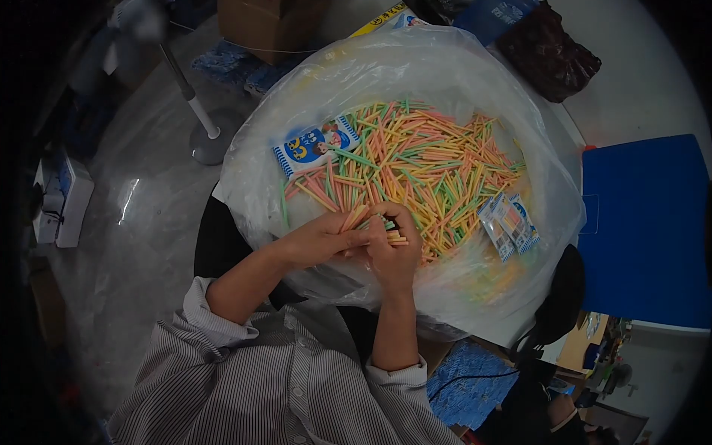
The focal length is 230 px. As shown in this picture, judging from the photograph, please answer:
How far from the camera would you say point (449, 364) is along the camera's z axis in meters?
0.437

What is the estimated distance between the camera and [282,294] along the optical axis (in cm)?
43.5

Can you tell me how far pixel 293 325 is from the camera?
0.336 meters

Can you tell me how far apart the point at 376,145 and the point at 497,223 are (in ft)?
0.787

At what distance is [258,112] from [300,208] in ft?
0.438

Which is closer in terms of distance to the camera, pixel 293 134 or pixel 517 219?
pixel 293 134

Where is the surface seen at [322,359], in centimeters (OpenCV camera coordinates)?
(-4.9, 18.5, 27.2)

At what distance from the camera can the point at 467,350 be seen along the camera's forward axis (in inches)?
17.77

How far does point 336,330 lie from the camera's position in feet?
1.325

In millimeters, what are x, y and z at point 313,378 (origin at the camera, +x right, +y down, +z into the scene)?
(-57, 196, 240)

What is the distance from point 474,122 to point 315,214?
1.106 ft

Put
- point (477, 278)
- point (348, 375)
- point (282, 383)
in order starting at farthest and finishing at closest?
1. point (477, 278)
2. point (348, 375)
3. point (282, 383)

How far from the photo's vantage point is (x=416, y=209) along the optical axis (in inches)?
12.42

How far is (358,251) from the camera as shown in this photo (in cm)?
27.7

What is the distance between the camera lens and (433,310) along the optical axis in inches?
12.44

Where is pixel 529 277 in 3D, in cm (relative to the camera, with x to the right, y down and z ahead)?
(33.6, 10.4, 34.6)

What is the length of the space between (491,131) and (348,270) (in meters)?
0.384

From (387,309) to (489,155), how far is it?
0.324 m

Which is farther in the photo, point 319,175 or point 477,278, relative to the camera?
point 477,278

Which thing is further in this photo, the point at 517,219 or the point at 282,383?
the point at 517,219

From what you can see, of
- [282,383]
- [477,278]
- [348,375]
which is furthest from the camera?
[477,278]

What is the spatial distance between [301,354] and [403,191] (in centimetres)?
25.8

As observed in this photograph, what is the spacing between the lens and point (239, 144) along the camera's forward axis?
20.2 centimetres
